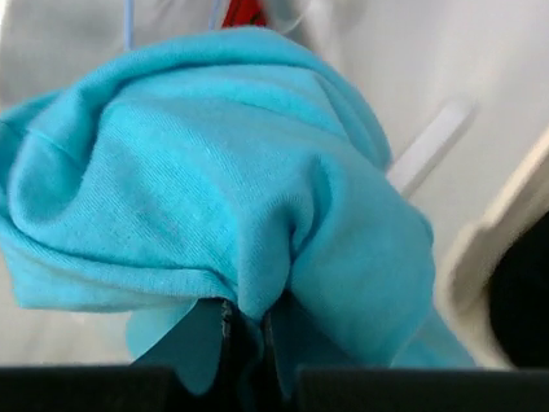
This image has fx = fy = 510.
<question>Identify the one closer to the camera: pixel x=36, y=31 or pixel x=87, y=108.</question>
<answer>pixel x=87, y=108</answer>
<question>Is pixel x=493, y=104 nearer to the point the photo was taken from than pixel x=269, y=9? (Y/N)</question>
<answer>N</answer>
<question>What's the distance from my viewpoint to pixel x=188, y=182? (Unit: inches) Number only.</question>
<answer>4.3</answer>
